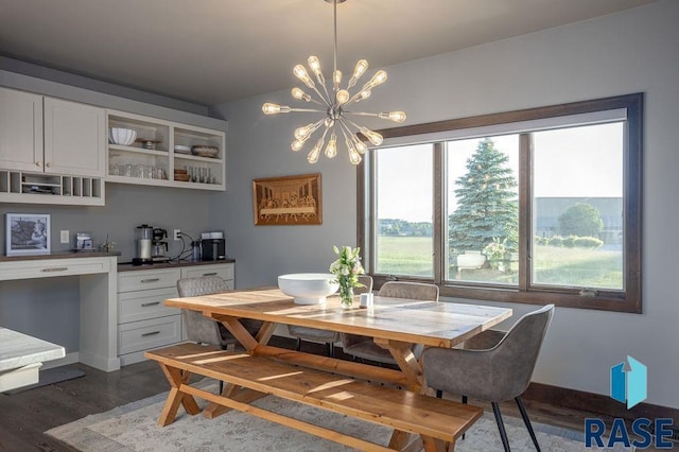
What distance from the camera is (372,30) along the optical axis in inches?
131

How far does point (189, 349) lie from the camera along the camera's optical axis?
3.10 m

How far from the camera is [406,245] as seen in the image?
4109mm

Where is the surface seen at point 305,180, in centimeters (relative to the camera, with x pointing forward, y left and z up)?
(462, 34, 44)

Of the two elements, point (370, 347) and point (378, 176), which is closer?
point (370, 347)

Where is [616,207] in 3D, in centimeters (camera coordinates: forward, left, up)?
(316, -186, 12)

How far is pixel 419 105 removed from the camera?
12.9ft

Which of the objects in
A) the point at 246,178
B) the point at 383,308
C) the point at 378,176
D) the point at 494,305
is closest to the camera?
the point at 383,308

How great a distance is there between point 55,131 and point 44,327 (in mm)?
1699

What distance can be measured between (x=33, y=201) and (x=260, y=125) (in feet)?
7.27

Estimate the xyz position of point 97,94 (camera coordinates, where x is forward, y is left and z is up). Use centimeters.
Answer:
(413, 213, 115)

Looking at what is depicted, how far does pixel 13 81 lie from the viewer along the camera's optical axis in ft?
11.8

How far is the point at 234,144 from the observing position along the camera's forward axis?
5273 mm

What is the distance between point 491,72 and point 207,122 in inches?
119

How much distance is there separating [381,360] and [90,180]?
2.96 metres

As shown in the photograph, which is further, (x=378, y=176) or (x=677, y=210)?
(x=378, y=176)

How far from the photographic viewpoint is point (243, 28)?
129 inches

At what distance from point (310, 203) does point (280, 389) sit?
8.05 ft

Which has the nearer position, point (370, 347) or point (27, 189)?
point (370, 347)

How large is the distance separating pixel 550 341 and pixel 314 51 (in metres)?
2.79

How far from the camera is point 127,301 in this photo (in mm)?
4230

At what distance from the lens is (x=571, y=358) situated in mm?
3236

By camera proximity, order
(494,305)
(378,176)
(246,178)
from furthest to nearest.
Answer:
1. (246,178)
2. (378,176)
3. (494,305)
